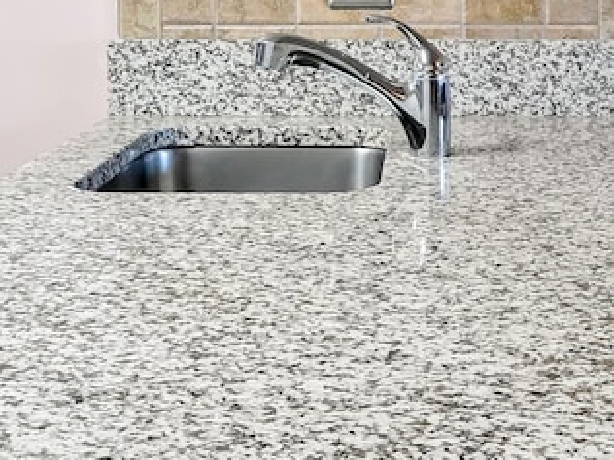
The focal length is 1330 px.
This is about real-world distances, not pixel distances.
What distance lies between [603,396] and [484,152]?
3.20 ft

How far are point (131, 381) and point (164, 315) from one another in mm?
145

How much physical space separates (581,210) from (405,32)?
0.51 metres

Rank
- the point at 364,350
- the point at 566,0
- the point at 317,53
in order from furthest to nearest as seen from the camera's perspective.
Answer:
the point at 566,0
the point at 317,53
the point at 364,350

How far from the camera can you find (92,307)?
84cm

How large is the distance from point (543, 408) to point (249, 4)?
1.45 meters

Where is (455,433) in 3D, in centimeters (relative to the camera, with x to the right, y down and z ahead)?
(7, 9, 59)

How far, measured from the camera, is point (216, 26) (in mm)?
2001

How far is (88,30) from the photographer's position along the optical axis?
6.62 ft

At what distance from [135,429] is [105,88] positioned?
4.84ft

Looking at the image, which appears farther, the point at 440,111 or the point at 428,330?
the point at 440,111

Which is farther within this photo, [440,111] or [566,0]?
[566,0]

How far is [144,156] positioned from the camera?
1.77 m

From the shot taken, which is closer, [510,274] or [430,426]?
[430,426]

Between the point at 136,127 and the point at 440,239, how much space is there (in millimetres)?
891

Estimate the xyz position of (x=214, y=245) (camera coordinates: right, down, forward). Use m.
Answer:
(-0.07, 0.01, 1.04)

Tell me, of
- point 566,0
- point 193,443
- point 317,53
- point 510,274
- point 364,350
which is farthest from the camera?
point 566,0

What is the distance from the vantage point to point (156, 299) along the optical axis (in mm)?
858

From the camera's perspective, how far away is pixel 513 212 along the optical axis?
1.18 metres

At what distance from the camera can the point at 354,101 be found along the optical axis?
1965mm

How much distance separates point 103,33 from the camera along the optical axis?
2018 mm

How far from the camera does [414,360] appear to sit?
0.71 meters

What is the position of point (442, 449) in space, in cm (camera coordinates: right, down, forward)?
(6, 9, 57)
